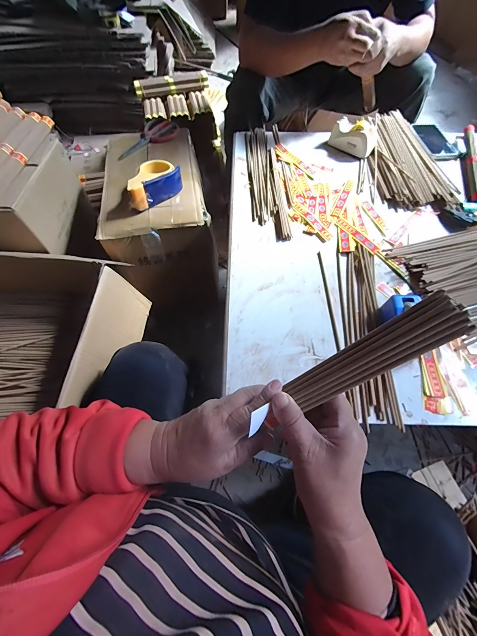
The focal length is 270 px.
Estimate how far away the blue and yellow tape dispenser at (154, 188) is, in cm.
68.9
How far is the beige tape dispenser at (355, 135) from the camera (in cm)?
72.2
